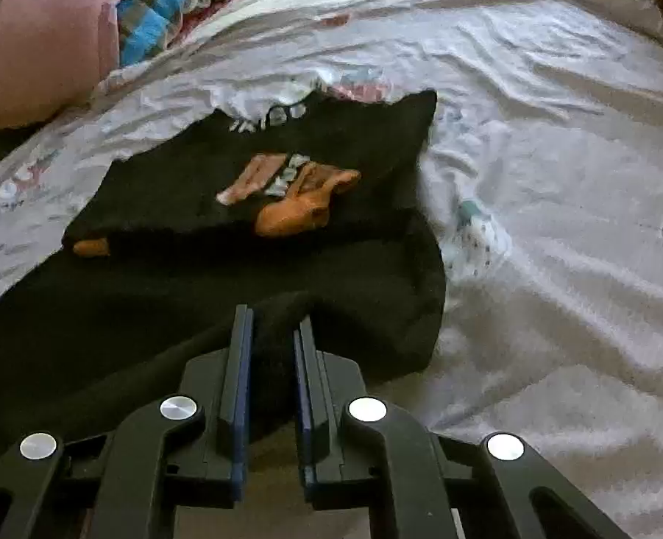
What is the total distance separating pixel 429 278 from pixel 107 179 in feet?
1.44

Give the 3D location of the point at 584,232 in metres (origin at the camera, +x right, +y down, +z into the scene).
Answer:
(0.162, -0.018, 0.255)

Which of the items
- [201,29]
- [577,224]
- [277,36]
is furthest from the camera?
[201,29]

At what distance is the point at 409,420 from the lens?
0.08m

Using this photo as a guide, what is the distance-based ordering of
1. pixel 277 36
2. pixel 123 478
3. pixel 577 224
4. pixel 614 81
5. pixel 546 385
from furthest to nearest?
1. pixel 277 36
2. pixel 614 81
3. pixel 577 224
4. pixel 546 385
5. pixel 123 478

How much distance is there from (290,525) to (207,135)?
0.43 m

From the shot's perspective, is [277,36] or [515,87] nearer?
[515,87]

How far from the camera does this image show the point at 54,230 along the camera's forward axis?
498 millimetres

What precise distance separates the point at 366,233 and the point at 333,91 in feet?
0.80

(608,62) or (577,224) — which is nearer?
(577,224)

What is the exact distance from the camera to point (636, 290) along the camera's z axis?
0.21m

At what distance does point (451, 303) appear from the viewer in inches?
10.18

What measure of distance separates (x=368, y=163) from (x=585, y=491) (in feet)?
0.96

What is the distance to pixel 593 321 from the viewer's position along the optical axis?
0.20 m

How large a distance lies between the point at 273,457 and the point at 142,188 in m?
0.35

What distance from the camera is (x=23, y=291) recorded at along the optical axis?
375 mm

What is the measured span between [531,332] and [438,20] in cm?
50.3

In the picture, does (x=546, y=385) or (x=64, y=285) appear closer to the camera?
(x=546, y=385)

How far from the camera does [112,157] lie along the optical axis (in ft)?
1.92

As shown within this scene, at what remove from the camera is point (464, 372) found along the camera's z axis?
224 millimetres

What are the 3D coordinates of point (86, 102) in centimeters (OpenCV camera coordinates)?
(-50.5, -33.8, 79.0)

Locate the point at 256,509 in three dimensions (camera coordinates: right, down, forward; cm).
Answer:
(-3.3, 12.1, 20.1)

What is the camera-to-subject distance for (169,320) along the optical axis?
30.5cm
